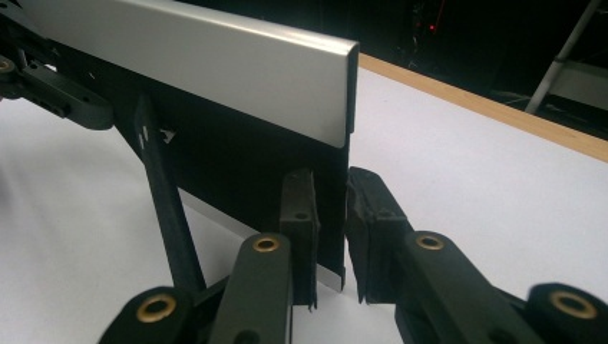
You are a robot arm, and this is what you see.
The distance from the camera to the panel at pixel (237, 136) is 12.3 cm.
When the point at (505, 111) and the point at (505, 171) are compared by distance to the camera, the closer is the point at (505, 171).
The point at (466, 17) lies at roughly 159.2 cm from the camera.
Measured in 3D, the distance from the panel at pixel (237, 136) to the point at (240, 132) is 0.6 cm.
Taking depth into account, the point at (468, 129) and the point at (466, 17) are 160.8 cm apart.
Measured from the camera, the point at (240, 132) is 11.8 cm away.
